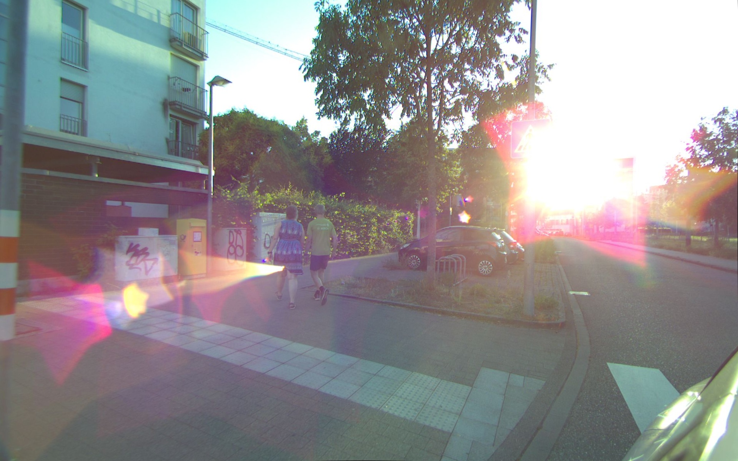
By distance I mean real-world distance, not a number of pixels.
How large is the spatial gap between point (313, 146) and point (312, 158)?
3.87 feet

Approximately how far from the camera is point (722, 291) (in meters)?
9.29

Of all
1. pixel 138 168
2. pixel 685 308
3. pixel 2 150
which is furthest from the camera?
pixel 138 168

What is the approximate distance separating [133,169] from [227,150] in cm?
667

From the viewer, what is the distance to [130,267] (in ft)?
23.7

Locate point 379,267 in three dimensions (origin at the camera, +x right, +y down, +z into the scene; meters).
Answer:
(0.49, 1.22, 11.69)

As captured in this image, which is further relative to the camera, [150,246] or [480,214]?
[480,214]

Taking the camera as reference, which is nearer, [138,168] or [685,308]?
[685,308]

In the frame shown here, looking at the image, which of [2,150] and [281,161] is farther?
[281,161]

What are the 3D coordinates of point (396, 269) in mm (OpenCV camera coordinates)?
(971, 1251, 11367)

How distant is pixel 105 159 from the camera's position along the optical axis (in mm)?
7619

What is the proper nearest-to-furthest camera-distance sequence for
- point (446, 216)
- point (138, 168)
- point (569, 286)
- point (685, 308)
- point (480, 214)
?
point (685, 308) < point (138, 168) < point (569, 286) < point (446, 216) < point (480, 214)

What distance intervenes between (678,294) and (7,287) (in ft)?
42.7

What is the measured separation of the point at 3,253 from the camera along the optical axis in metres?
5.89

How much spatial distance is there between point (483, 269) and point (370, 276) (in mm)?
4089

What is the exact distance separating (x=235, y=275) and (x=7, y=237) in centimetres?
419

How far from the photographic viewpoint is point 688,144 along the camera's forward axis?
2427cm

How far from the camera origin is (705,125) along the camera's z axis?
23.8m

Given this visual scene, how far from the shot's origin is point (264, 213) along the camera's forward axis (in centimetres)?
1047

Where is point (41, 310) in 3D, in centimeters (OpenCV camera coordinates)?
(-455, 114, 538)

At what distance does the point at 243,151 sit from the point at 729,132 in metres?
28.6

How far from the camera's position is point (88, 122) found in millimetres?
14058

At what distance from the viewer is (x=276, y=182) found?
1672cm
